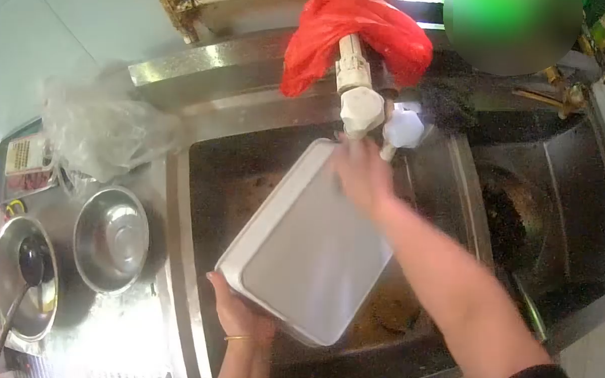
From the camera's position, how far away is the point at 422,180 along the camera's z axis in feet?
2.332

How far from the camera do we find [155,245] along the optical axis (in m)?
0.518

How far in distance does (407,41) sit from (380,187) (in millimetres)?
219

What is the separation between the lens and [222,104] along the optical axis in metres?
0.570

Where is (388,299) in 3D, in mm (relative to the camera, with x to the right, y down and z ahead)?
(206, 265, 690)

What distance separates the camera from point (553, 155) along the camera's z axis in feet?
2.496

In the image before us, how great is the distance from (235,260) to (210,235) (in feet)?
1.183

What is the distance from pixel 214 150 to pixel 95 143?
1.088ft

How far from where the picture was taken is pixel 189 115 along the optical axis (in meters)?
0.564

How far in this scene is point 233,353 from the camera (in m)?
0.375

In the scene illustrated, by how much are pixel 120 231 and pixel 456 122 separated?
0.689 meters

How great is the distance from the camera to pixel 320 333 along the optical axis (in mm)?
433

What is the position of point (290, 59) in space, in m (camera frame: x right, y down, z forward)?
(-0.016, -0.178, 0.401)

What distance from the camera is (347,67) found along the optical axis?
0.331 m

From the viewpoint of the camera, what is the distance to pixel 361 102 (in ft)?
0.936

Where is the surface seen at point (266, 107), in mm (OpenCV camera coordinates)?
(-70, -158, 587)
